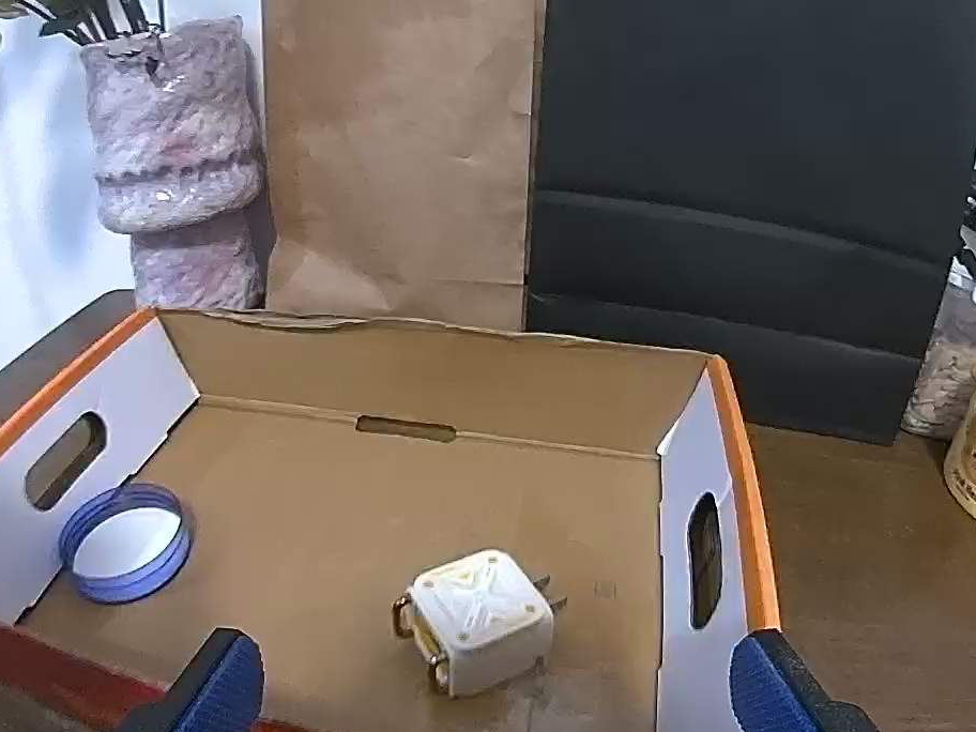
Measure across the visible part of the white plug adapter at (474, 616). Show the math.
Actual size: about 5.0 cm
Edge pixels: (442, 564), (513, 679)
Size in the image = sqrt((513 - 442)^2 + (679 - 564)^2) = 135 px
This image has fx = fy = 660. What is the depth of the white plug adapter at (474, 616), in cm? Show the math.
Distance = focal length * actual size / size in the image = 660 * 5.0 / 135 = 24.4 cm
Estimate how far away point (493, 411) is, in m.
0.353
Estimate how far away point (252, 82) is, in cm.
41.9
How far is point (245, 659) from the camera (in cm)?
10.1
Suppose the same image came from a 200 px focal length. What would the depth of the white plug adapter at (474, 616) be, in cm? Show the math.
Distance = focal length * actual size / size in the image = 200 * 5.0 / 135 = 7.4 cm
